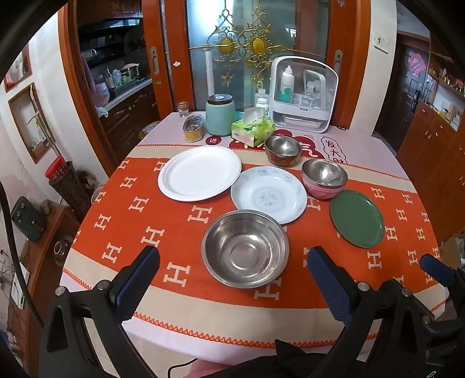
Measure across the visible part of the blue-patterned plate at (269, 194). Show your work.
Actual span ≈ 17.8 cm
Opposite edges: (236, 181), (306, 205)
Span in pixels = √((306 − 236)² + (205 − 181)²) = 74 px
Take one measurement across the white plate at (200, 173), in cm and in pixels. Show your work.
Actual span ≈ 23.1 cm
Opposite edges: (159, 188), (239, 158)
Span in pixels = √((239 − 159)² + (188 − 158)²) = 85 px
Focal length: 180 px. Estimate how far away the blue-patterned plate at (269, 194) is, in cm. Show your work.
Depth = focal length × actual span / span in pixels = 180 × 17.8 / 74 = 43.3 cm
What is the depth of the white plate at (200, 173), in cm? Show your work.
Depth = focal length × actual span / span in pixels = 180 × 23.1 / 85 = 48.9 cm
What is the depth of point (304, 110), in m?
0.58
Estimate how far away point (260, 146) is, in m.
0.58
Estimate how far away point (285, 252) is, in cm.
29.0
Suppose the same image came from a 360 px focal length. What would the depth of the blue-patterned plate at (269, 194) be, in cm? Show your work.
Depth = focal length × actual span / span in pixels = 360 × 17.8 / 74 = 86.6 cm
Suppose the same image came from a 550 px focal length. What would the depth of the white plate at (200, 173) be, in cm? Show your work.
Depth = focal length × actual span / span in pixels = 550 × 23.1 / 85 = 149.5 cm
